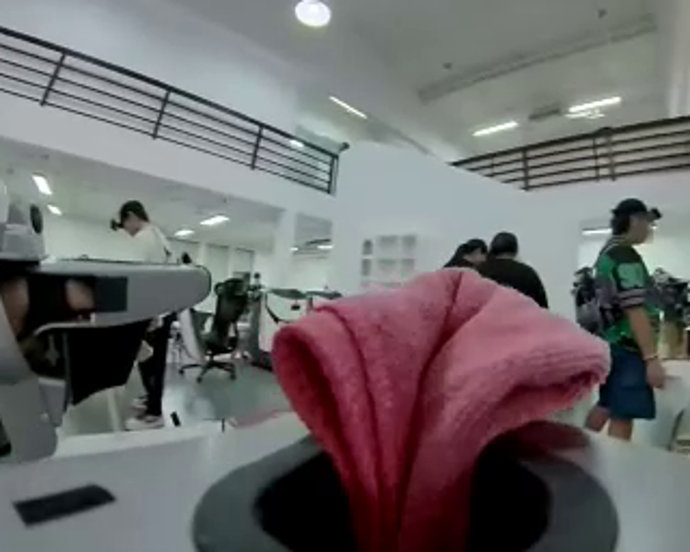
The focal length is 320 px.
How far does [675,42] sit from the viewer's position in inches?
94.83

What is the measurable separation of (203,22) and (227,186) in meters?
2.497

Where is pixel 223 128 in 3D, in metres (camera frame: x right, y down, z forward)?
(-1.761, -1.997, 4.279)

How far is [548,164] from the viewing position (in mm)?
4114

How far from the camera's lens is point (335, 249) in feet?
16.631

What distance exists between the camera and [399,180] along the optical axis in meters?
4.431

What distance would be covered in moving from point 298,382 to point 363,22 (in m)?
5.674

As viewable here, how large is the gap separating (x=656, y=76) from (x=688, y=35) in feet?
5.308

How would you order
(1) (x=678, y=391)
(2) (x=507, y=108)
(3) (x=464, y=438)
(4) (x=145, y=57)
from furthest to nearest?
(2) (x=507, y=108), (4) (x=145, y=57), (1) (x=678, y=391), (3) (x=464, y=438)

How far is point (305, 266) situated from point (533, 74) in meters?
5.388

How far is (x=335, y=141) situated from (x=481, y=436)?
6007 mm

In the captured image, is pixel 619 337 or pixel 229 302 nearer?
pixel 619 337

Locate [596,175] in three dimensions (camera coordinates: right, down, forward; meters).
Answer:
(3.559, -1.408, 3.632)

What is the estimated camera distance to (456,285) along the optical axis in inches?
4.23

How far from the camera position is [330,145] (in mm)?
5498

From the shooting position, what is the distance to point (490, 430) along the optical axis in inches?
2.75

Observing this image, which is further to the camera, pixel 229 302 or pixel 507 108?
pixel 507 108

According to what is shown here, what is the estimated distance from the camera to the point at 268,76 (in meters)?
4.639

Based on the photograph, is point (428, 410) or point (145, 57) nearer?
point (428, 410)

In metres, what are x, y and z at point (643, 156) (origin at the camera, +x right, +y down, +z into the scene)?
(4.073, -1.615, 3.119)

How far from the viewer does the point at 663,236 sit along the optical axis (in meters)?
3.184

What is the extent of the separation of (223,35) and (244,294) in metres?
3.789

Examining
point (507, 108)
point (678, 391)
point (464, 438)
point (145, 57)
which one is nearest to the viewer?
point (464, 438)
